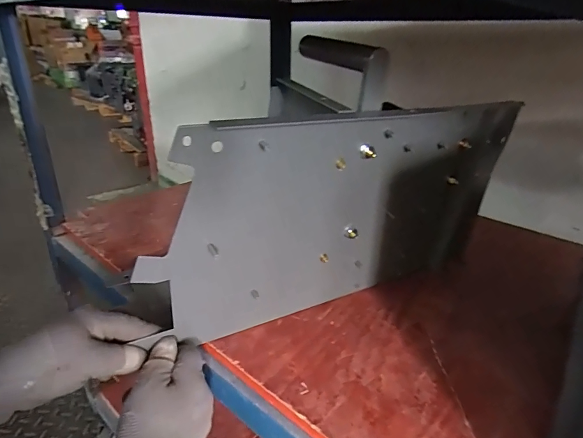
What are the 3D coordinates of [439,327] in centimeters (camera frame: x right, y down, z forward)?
(17.8, 13.1, 47.4)

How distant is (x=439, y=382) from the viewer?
15.59 inches

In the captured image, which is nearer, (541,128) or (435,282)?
(435,282)

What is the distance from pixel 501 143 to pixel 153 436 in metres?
0.538

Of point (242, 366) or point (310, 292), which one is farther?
point (310, 292)

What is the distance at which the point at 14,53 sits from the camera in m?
0.634

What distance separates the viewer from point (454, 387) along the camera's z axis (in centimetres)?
39.2

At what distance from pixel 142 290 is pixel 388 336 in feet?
1.112

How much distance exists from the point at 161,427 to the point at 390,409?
20.5 cm

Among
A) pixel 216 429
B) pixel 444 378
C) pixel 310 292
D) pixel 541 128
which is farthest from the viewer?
pixel 541 128

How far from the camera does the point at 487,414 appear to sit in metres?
0.370

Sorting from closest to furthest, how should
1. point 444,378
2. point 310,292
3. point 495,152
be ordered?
1. point 444,378
2. point 310,292
3. point 495,152

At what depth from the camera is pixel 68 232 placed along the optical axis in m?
0.696

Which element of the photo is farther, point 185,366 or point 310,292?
point 310,292

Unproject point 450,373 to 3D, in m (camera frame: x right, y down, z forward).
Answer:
(0.166, 0.161, 0.410)

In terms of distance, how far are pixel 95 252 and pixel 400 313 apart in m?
0.471

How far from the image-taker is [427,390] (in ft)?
1.267

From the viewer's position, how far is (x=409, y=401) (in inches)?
14.69

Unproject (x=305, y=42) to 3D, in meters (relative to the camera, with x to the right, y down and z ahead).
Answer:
(0.017, -0.208, 0.463)

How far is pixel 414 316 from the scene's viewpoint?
0.490 metres

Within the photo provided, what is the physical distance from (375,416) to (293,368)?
93 millimetres

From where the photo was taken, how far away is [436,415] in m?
0.362

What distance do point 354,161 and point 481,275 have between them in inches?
11.91
